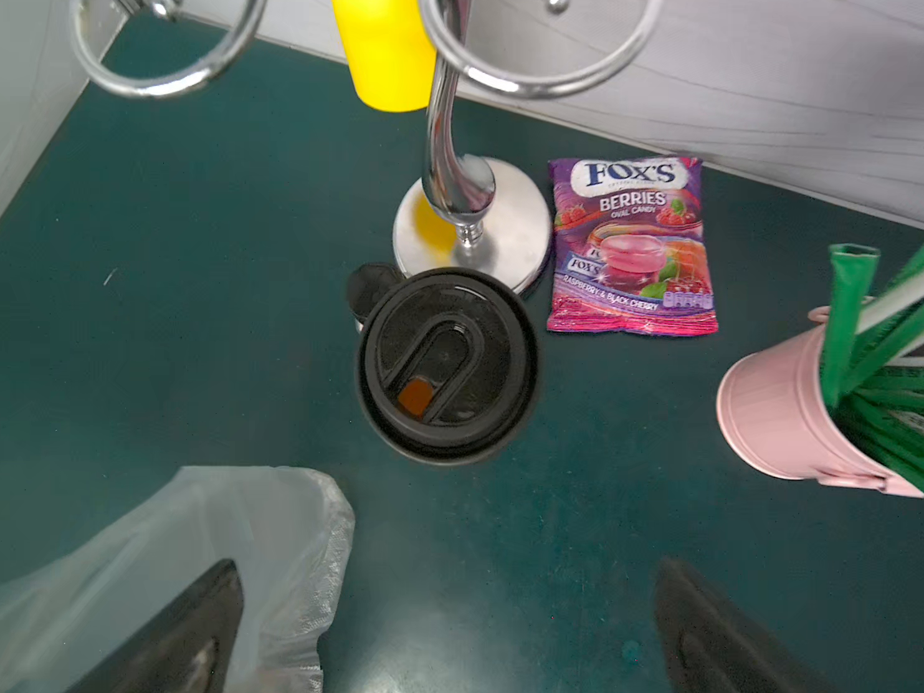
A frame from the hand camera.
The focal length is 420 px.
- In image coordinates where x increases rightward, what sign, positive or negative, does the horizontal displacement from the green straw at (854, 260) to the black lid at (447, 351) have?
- negative
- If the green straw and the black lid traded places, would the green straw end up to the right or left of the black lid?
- left
